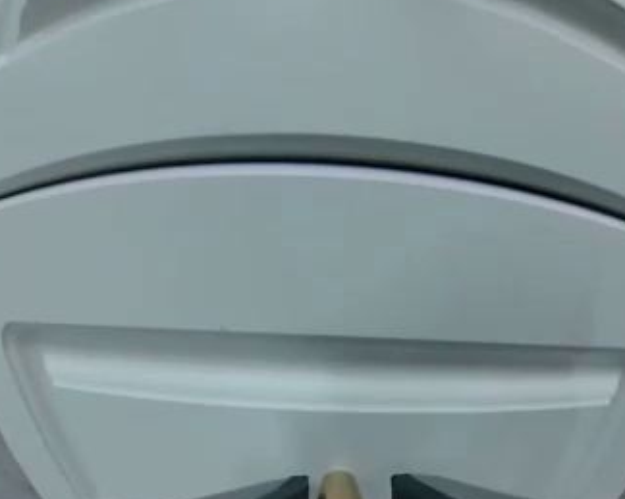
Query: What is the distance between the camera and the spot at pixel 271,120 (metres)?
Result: around 0.076 metres
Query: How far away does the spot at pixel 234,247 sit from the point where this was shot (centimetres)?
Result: around 8.2 centimetres
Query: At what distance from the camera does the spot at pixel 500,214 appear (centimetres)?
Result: around 7.4 centimetres
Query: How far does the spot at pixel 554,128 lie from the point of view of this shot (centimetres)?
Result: around 6.9 centimetres
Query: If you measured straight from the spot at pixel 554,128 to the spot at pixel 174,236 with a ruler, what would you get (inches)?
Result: around 4.4 inches
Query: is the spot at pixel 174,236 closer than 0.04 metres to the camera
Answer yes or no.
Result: no
